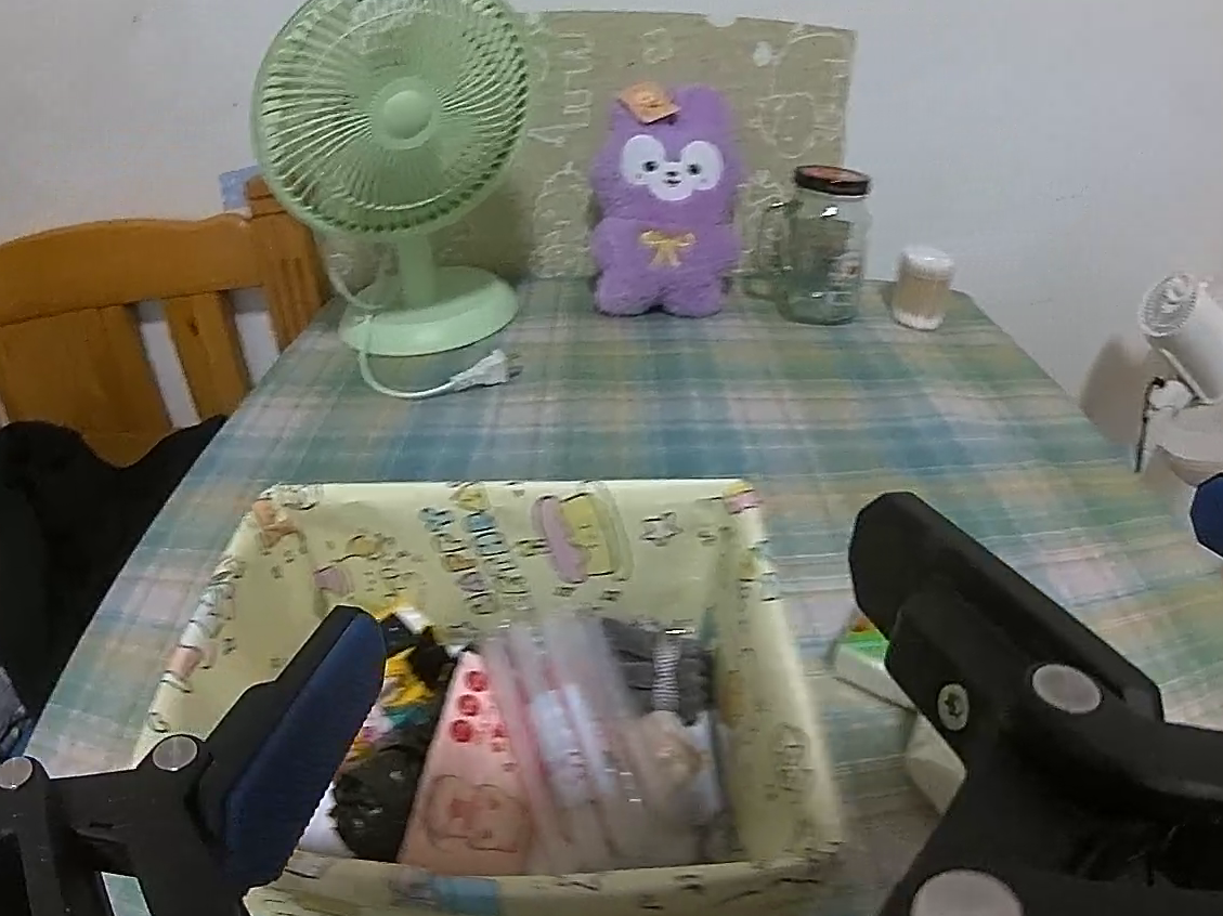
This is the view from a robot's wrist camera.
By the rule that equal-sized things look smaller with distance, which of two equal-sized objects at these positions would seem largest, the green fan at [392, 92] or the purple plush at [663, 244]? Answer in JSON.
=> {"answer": "the green fan"}
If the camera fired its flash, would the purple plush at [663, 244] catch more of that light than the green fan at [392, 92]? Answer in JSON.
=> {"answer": "no"}
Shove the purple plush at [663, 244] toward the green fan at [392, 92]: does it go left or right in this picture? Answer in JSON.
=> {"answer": "left"}
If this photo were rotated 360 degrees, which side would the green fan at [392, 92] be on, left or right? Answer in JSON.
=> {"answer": "left"}
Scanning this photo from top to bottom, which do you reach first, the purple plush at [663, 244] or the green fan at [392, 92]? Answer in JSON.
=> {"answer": "the green fan"}
